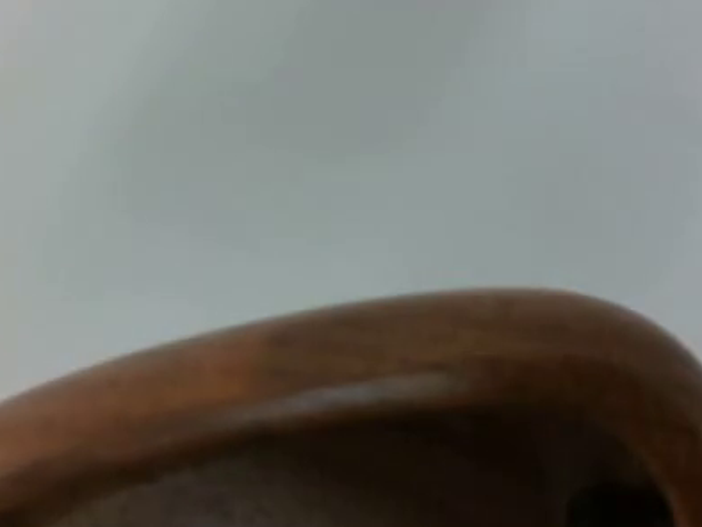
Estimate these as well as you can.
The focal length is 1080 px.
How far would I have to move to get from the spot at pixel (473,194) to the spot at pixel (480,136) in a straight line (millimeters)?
That's roughly 19 mm.

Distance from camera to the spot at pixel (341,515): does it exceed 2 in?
yes

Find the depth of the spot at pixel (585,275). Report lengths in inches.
The camera is 13.8 in from the spot at pixel (585,275).

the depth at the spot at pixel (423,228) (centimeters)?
Its depth is about 34.7 cm.

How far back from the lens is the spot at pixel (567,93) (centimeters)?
Approximately 35.4 cm.

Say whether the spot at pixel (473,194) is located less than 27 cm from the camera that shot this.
no

